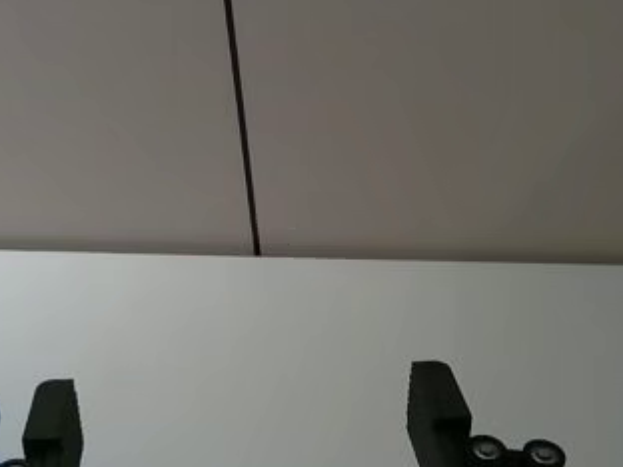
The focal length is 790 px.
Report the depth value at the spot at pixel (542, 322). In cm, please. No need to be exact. Close to 49 centimeters.
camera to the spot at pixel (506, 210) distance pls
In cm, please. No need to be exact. The depth is 51 centimeters.
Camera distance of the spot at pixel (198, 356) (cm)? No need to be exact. The camera is 48 centimeters from the spot at pixel (198, 356).
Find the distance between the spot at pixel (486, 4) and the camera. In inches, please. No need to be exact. The depth is 17 inches.
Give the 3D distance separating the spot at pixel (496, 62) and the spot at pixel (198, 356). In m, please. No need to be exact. Close to 0.24 meters.
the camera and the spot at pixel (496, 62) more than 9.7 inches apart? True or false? true
